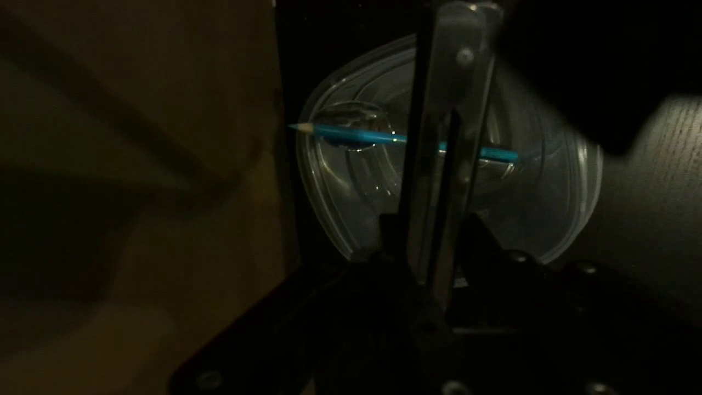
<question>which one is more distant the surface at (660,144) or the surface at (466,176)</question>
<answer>surface at (660,144)</answer>
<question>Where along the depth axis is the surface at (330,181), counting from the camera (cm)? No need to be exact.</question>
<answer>28</answer>
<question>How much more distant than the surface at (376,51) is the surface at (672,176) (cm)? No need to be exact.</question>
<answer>6</answer>
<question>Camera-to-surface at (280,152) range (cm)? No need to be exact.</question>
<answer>34</answer>
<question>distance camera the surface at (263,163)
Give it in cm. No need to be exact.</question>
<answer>31</answer>
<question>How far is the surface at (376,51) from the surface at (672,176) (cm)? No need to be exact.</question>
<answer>24</answer>
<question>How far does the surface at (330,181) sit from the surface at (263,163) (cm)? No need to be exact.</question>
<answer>7</answer>
